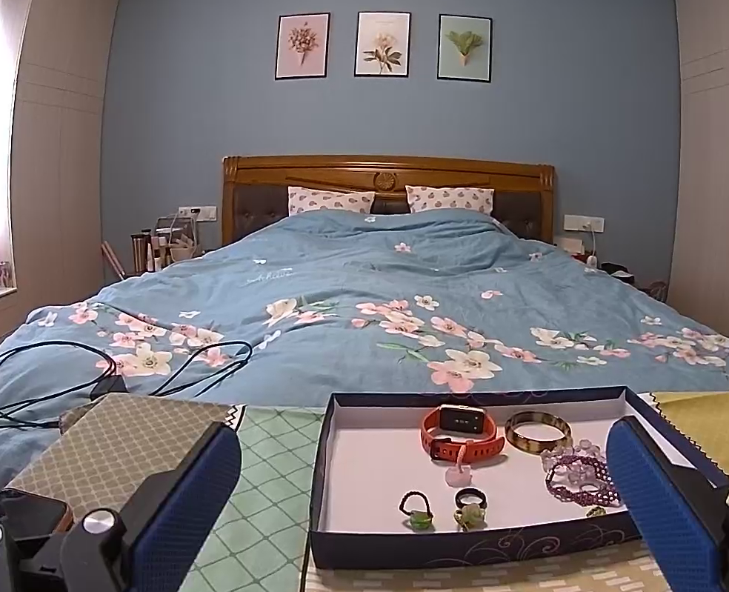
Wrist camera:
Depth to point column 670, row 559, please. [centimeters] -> Approx. 6 cm
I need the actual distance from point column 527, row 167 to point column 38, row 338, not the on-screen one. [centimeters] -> Approx. 231 cm
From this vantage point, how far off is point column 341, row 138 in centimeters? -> Approx. 240 cm
